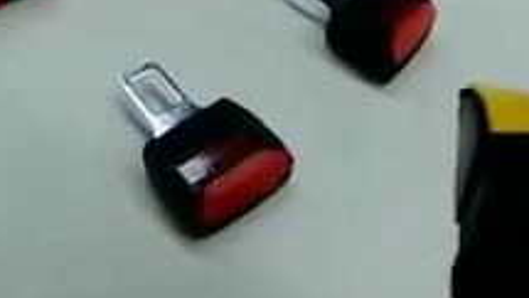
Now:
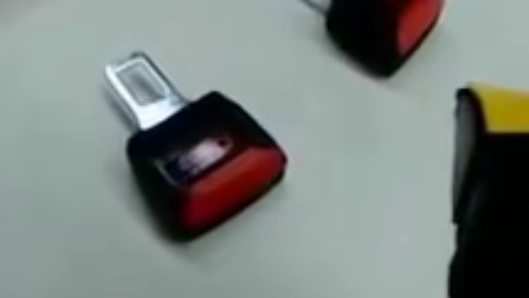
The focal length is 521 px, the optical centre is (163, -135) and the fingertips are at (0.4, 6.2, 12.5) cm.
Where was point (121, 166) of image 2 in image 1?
[137, 169]
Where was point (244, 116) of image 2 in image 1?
[254, 121]
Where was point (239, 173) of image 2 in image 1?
[250, 174]
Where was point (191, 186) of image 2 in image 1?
[206, 187]
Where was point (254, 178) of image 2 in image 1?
[264, 178]
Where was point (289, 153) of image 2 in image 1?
[295, 155]
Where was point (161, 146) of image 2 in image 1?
[175, 150]
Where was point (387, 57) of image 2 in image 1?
[384, 66]
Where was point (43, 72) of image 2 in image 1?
[57, 83]
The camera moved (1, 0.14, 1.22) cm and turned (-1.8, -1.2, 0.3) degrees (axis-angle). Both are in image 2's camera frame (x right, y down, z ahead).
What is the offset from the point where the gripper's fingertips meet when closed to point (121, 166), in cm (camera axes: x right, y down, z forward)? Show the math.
Match in image 1: (137, 169)
Lens distortion: large, but it mostly cancels out here
With the camera's turn undone = (137, 169) rotated by (1.8, 1.2, -0.3) degrees = (150, 147)
Disparity in x = 150 - 121 = 29 px
Pixels from centre = 150 - 163 = -13 px
Depth = (focal length * move right - pixels from centre * move ahead) / disparity = (521 * 1 - (-13) * 1.22) / 29 = (521 - (-15.86)) / 29 = 536.86 / 29 = 18.5 cm
Right of the camera: about -1.7 cm
Down from the camera: about 12.1 cm
From the fingertips = (right, down, depth) - fingertips = (-1.7, 12.1, 18.5) - (0.4, 6.2, 12.5) = (-2.1, 5.9, 6.0) cm
Is that point where the fingertips would close? no
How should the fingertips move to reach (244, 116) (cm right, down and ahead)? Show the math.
Match in image 1: (254, 121)
Lens distortion: too large to triangulate
Estimated depth: about 18.1 cm
Right of the camera: about 3.1 cm
Down from the camera: about 9.6 cm
From the fingertips = (right, down, depth) - fingertips = (3.1, 9.6, 18.1) - (0.4, 6.2, 12.5) = (2.7, 3.4, 5.6) cm
Is that point where the fingertips would close? no
